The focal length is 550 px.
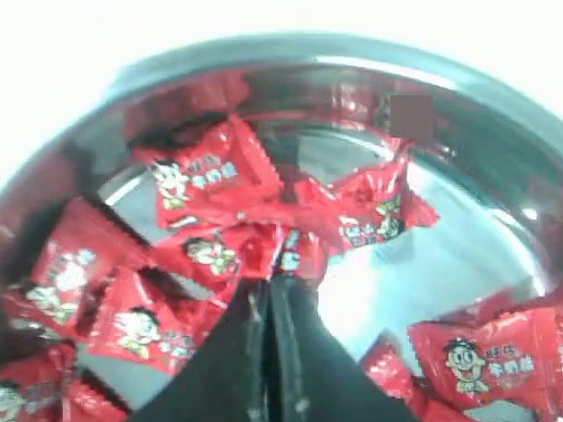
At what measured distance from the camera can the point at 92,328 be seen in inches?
6.88

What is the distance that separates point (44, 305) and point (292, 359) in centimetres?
11.2

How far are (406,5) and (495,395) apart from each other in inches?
4.94

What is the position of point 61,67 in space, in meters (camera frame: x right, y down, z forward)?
(-0.071, -0.046, 0.175)

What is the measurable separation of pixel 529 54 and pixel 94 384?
17.5 centimetres

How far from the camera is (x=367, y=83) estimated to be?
0.15 m

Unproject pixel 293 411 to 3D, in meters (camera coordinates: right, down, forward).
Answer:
(0.001, 0.025, 0.072)

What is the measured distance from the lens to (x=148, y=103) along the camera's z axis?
0.15 metres

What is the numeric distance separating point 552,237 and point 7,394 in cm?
16.9

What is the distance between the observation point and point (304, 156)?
18.0 cm

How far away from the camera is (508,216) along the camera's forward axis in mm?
180

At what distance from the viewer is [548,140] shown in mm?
144

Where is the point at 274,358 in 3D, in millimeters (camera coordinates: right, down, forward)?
(-1, 25, 96)

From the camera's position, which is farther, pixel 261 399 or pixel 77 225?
pixel 77 225

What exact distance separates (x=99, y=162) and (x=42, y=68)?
0.04 m

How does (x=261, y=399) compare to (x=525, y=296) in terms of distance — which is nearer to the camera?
(x=261, y=399)

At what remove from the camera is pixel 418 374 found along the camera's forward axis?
186 mm

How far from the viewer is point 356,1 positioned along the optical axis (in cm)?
17.3

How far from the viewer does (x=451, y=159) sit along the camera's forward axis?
0.576 feet

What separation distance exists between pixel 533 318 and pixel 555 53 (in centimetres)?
8.4
